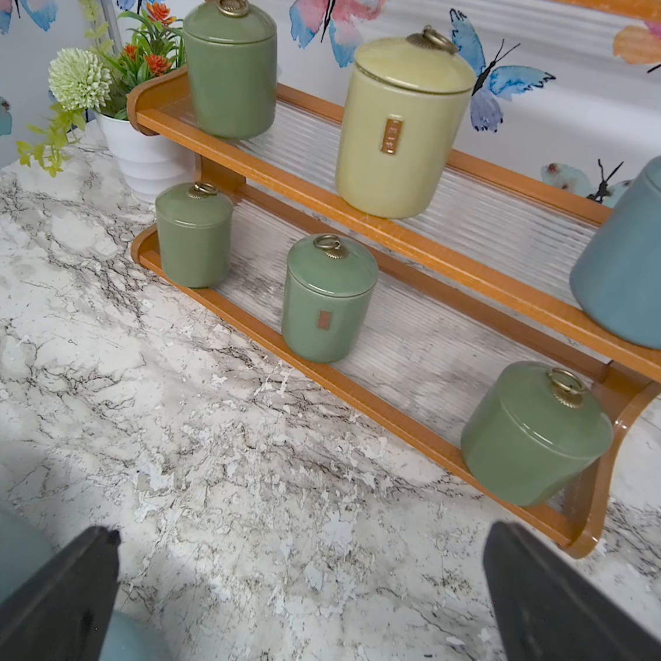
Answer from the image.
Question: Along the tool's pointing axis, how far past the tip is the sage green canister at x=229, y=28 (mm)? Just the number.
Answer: 290

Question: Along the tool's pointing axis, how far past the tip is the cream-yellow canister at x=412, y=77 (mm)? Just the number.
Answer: 206

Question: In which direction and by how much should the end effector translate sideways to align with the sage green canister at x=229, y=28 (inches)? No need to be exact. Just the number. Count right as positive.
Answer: -2

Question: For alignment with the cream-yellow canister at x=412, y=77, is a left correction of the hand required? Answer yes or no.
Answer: no

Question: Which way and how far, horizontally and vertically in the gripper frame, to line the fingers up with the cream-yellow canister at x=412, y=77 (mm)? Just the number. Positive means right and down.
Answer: [64, -107]

